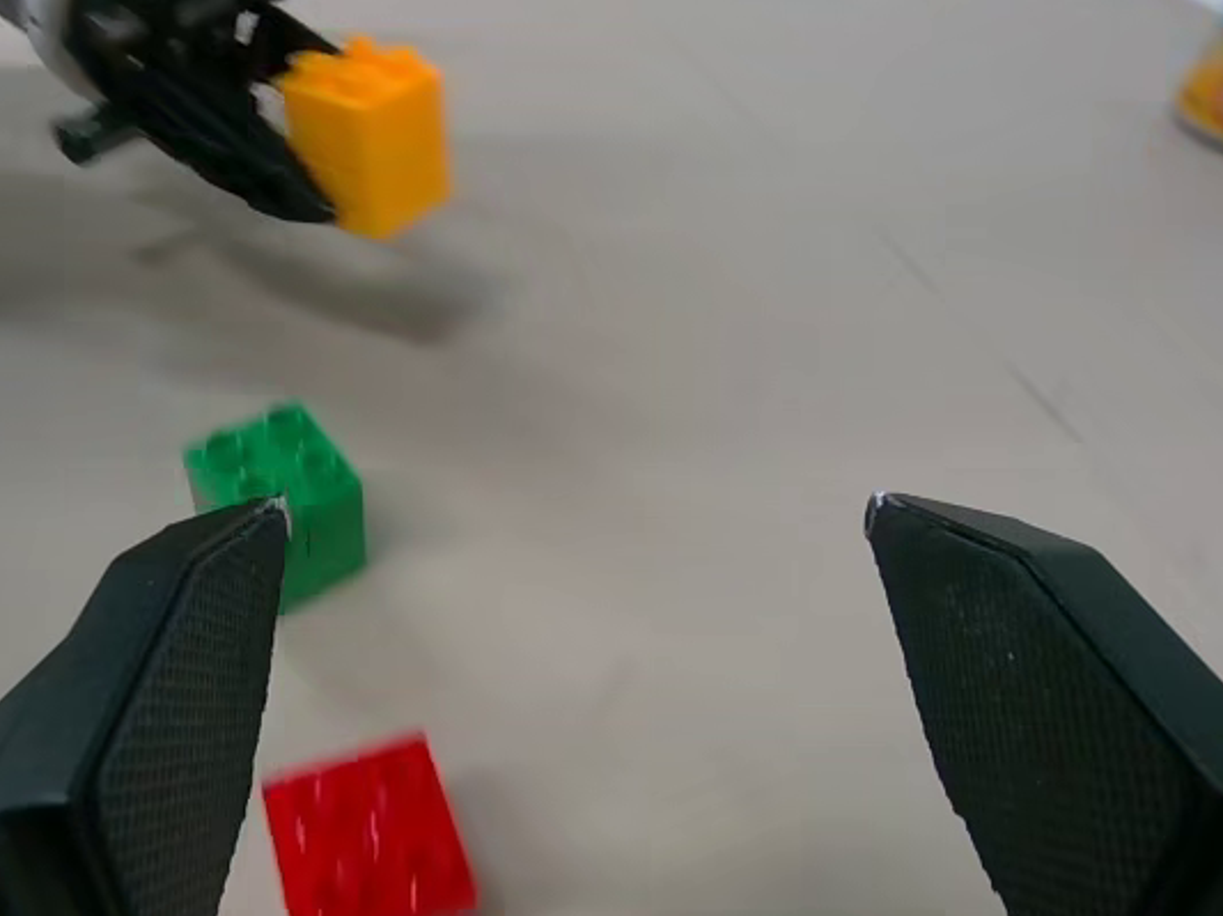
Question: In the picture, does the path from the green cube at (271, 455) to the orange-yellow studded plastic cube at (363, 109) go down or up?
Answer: Up

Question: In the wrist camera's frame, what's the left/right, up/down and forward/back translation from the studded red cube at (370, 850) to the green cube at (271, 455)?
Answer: 31 millimetres to the left, 66 millimetres up, 59 millimetres forward

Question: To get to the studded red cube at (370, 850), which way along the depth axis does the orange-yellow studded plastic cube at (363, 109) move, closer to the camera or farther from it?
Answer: Closer

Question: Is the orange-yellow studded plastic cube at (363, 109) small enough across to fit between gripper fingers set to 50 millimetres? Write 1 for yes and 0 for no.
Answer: 1

